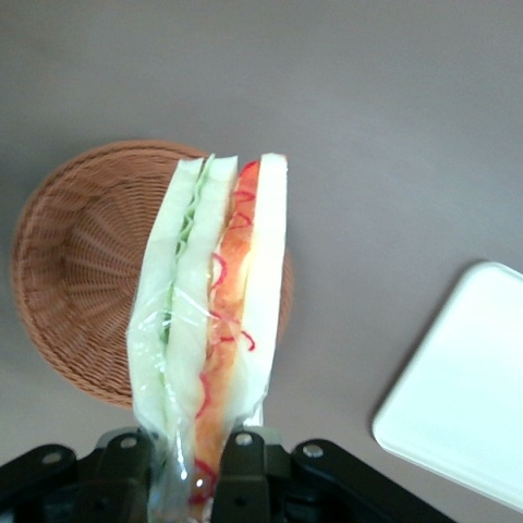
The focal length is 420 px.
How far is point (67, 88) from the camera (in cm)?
45.0
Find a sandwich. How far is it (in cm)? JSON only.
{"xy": [214, 316], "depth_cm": 13.9}
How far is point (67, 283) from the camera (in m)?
0.49
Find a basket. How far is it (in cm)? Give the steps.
Location: (76, 282)
Opposite edges: (57, 371), (126, 142)
Size in pixels = √((126 − 57)² + (371 − 142)²) = 239 px
Real size ≈ 26.3 cm
Distance from the camera = focal length × real size / size in pixels = 420 × 26.3 / 239 = 46.2 cm
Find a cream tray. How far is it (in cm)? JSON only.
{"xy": [498, 403], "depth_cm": 51.7}
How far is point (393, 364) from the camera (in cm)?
51.2
